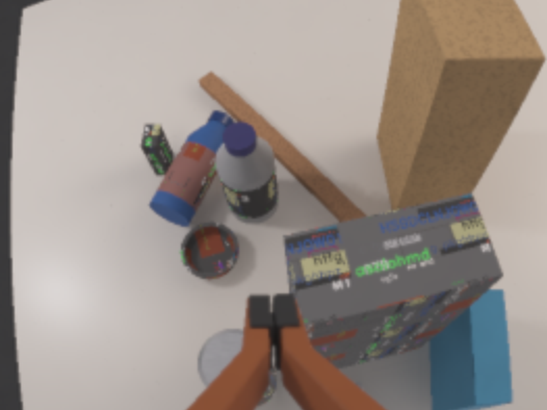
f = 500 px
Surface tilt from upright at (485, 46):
89°
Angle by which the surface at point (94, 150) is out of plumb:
90°
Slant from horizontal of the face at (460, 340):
90°
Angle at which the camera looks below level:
63°
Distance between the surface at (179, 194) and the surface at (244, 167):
10 cm
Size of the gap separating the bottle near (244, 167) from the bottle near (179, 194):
2 cm
